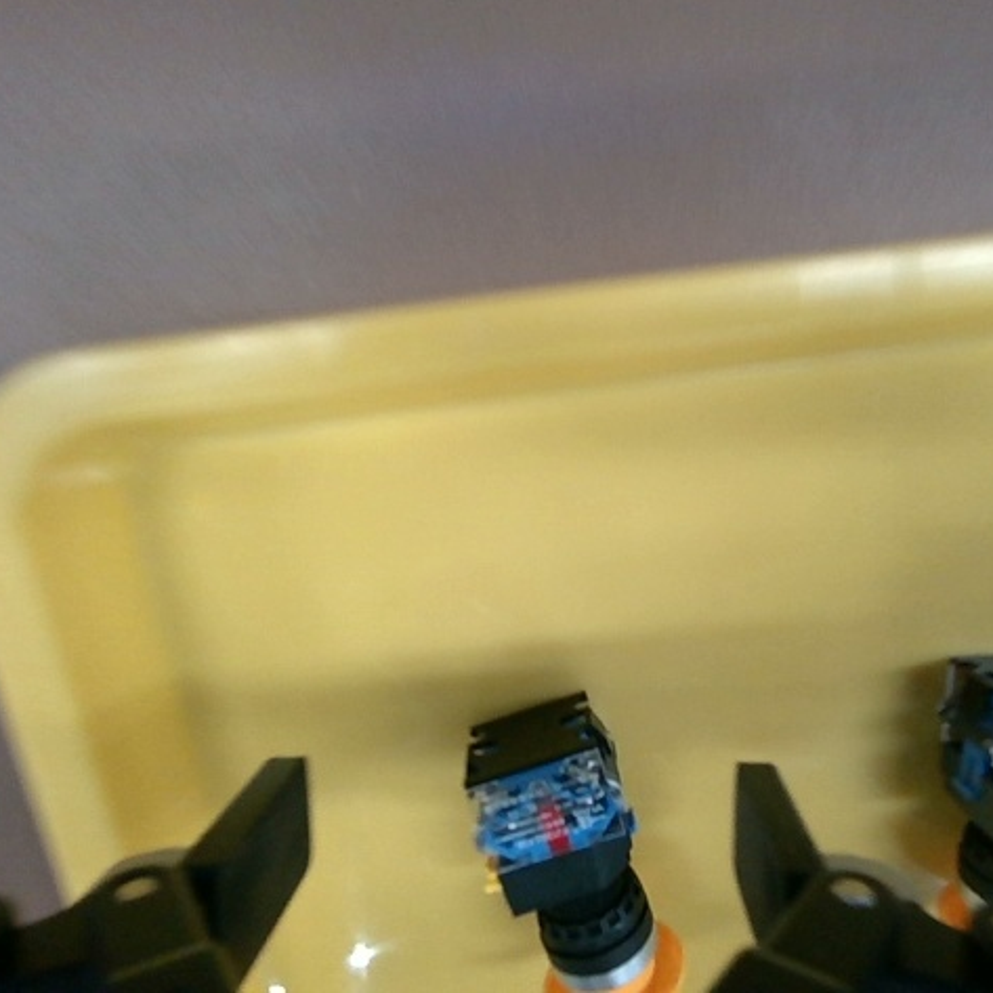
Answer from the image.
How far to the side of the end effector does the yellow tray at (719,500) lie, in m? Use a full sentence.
Relative to the jaws, the side-to-side position of the yellow tray at (719,500) is 0.046 meters right.

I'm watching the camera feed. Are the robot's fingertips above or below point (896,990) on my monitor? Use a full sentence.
The robot's fingertips appear above point (896,990) in the 2D image.

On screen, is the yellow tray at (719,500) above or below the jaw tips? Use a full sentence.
The yellow tray at (719,500) appears above the jaw tips in the image.

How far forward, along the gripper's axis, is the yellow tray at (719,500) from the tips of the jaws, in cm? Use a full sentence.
The remaining forward travel before the fingers are even with the yellow tray at (719,500) is 4.8 centimeters.

